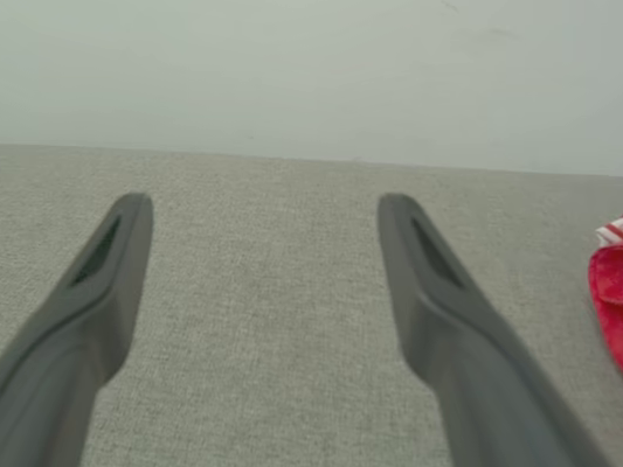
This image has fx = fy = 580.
Camera distance of the spot at (362,26) in inches?
23.9 inches.
Can you tell how far the spot at (47,373) is from the camera in inches?
2.7 inches.
How far from the spot at (487,384) is the spot at (548,422) in inches?
0.3 inches.
What's the distance from my viewpoint to the spot at (167,126) in inches?
27.1 inches.
